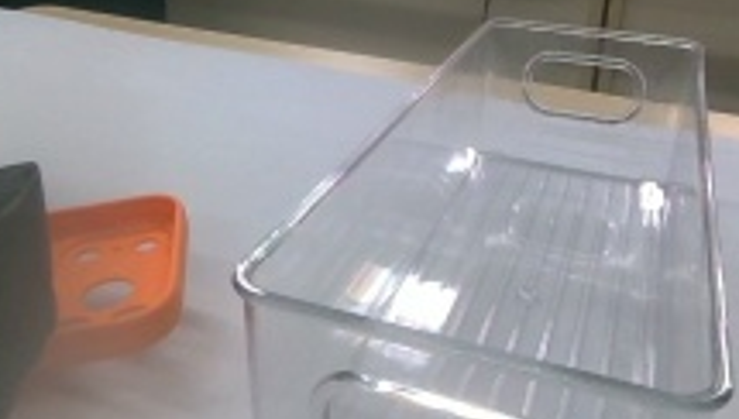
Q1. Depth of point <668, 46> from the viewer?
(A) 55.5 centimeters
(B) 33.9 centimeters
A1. B

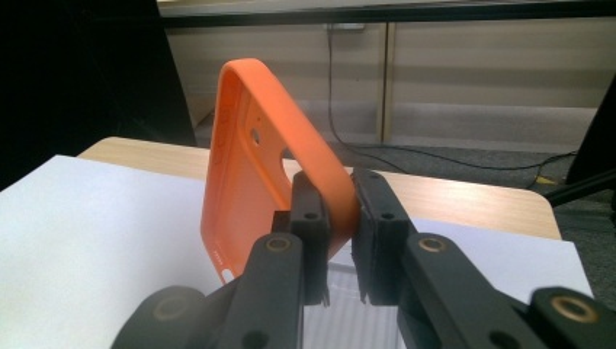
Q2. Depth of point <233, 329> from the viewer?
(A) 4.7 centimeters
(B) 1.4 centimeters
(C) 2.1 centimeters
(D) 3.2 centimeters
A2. A

